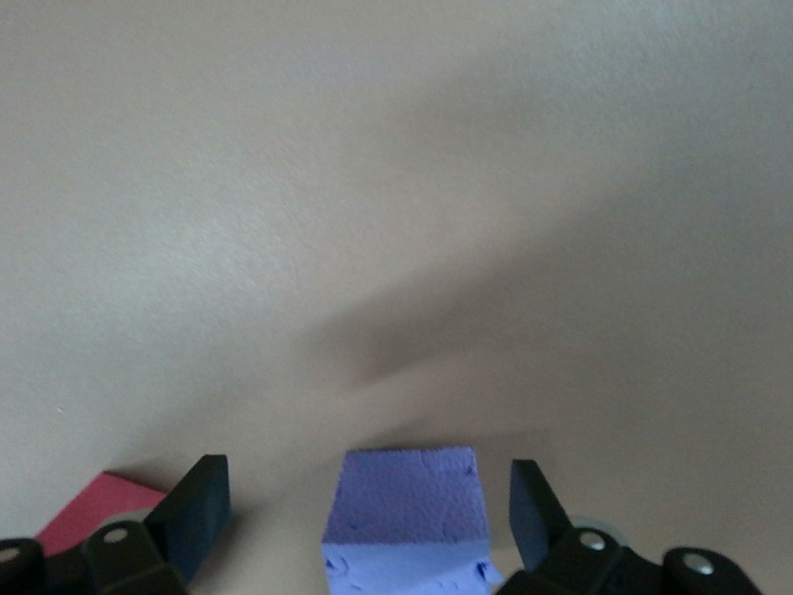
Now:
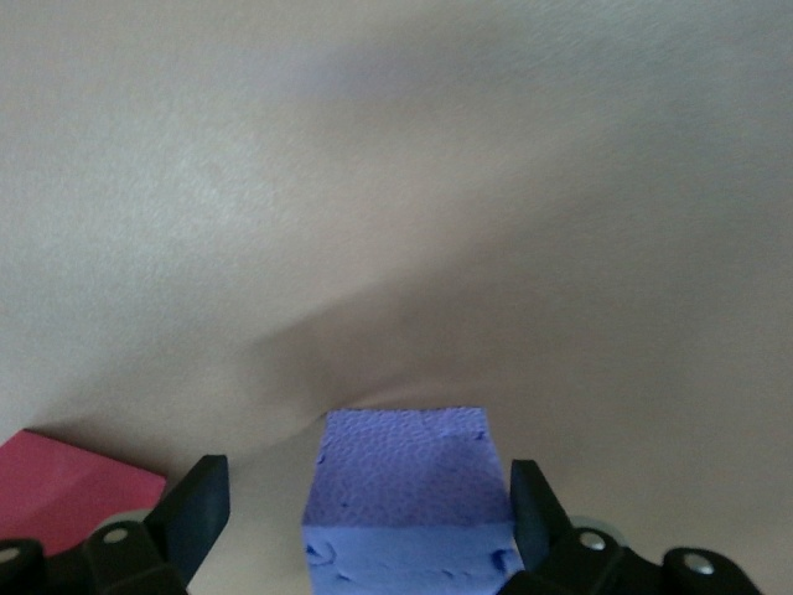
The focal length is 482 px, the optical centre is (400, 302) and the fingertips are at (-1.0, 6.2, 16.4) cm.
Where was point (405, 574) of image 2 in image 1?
[405, 584]
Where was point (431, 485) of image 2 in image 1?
[425, 511]
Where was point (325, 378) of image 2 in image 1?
[343, 422]
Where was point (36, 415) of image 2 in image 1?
[113, 459]
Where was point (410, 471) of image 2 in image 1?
[408, 500]
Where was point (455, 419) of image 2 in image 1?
[449, 457]
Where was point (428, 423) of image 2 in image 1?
[426, 460]
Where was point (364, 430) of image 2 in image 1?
[373, 467]
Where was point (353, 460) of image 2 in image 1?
[363, 491]
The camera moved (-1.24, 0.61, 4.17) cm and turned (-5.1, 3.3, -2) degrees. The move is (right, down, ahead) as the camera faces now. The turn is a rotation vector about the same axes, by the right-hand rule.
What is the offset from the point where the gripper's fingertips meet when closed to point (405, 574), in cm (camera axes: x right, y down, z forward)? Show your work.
In image 1: (405, 584)
Lens distortion: small
With the camera's turn undone = (405, 584) rotated by (5.1, -3.3, 2) degrees = (369, 529)
Parallax in y = 529 − 574 = -45 px
Pixels from centre = 529 − 302 = 227 px
Depth = (focal length × move down − pixels from centre × move ahead) / parallax = (482 × 0.61 − 227 × 4.17) / (-45) = (294.02 − 946.59) / (-45) = -652.57 / (-45) = 14.5 cm
Right of the camera = (x − centre x) × depth / focal length = (405 − 400) × 14.5 / 482 = 0.2 cm
Down from the camera = (y − centre y) × depth / focal length = (574 − 302) × 14.5 / 482 = 8.2 cm
Offset = (right, down, depth) − fingertips = (0.2, 8.2, 14.5) − (-1.0, 6.2, 16.4) = (1.2, 2.0, -1.9) cm
Would closing now pinch that exact spot? no
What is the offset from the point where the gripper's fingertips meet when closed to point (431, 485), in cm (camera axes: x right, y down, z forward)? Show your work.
In image 1: (425, 511)
Lens distortion: small
With the camera's turn undone = (425, 511) rotated by (5.1, -3.3, 2) degrees = (391, 462)
Parallax in x = 391 − 431 = -40 px
Pixels from centre = 391 − 400 = -9 px
Depth = (focal length × move right − pixels from centre × move ahead) / parallax = (482 × (-1.24) − (-9) × 4.17) / (-40) = (-597.68 − (-37.53)) / (-40) = -560.15 / (-40) = 14.0 cm
Right of the camera = (x − centre x) × depth / focal length = (431 − 400) × 14.0 / 482 = 0.9 cm
Down from the camera = (y − centre y) × depth / focal length = (485 − 302) × 14.0 / 482 = 5.3 cm
Offset = (right, down, depth) − fingertips = (0.9, 5.3, 14.0) − (-1.0, 6.2, 16.4) = (1.9, -0.9, -2.4) cm
Would closing now pinch that exact spot? maybe
